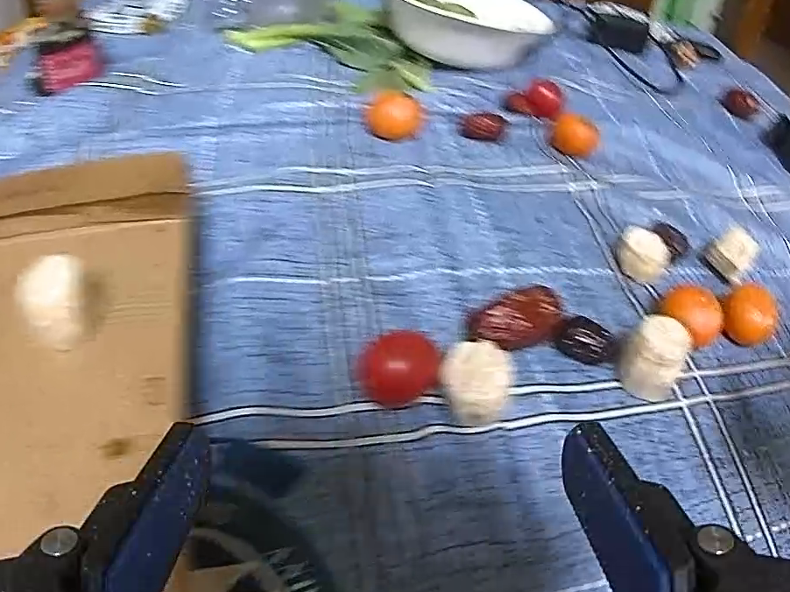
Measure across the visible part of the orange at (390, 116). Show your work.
True size ~ 3.7 cm
Opposite edges: (364, 116), (422, 116)
Apparent size = 422 - 364 = 58 px
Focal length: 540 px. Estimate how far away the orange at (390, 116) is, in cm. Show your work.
Depth = focal length * true size / apparent size = 540 * 3.7 / 58 = 34.4 cm
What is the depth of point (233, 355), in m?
0.218
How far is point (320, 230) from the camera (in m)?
0.276
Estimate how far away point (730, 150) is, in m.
0.390
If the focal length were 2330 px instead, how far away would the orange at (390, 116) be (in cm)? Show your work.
Depth = focal length * true size / apparent size = 2330 * 3.7 / 58 = 148.6 cm
